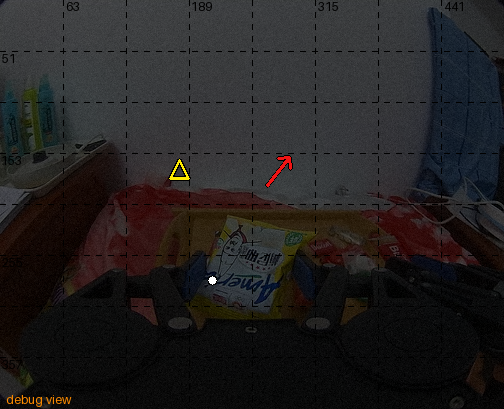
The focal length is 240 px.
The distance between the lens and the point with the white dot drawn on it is 5.3 in.
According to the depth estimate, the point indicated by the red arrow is 23.5 in from the camera.
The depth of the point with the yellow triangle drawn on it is 22.9 in.
